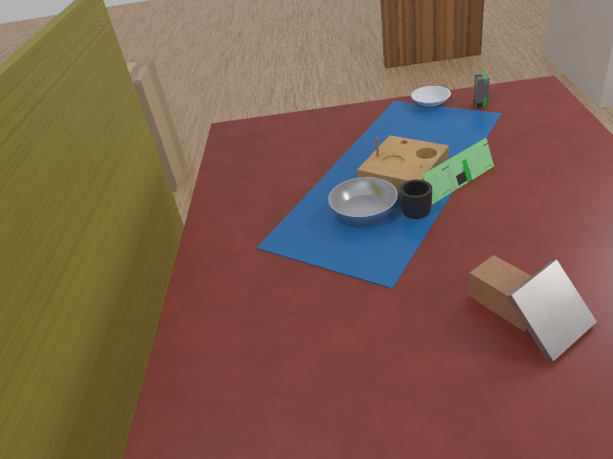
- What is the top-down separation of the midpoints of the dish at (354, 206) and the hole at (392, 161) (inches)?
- ~4.0 inches
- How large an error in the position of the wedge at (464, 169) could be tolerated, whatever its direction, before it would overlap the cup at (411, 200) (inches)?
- ~0.2 inches
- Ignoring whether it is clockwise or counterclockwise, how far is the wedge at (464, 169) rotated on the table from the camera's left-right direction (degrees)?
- ~36 deg
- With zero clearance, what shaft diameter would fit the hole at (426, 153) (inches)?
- ~1.4 inches
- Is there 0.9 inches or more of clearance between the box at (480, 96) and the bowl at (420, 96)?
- Yep
